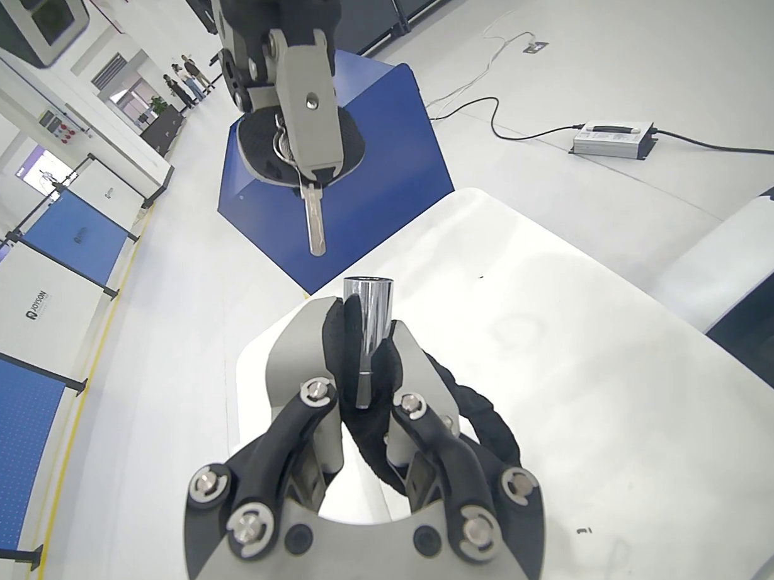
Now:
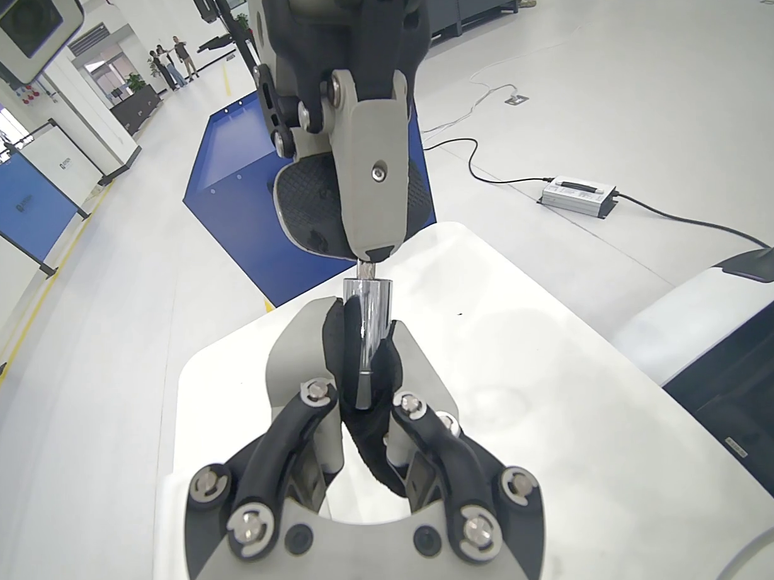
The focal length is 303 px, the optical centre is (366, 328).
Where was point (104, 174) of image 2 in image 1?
[145, 197]
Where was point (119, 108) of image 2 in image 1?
[148, 132]
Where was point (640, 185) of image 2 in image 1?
[680, 117]
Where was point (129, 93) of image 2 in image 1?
[154, 116]
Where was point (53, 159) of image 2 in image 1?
[98, 190]
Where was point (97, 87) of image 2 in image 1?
[124, 116]
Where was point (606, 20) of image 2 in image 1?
out of view
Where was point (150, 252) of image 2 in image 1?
[196, 263]
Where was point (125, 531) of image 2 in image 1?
hidden
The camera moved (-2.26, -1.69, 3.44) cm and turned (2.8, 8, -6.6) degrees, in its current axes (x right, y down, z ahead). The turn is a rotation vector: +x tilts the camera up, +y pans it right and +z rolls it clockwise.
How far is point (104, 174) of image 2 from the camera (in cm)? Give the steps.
Match in image 1: (145, 197)
Lens distortion: too large to triangulate
Estimated depth ≈ 474.7 cm
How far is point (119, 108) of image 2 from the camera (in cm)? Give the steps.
Match in image 1: (148, 132)
Lens distortion: too large to triangulate
Estimated depth ≈ 505.2 cm
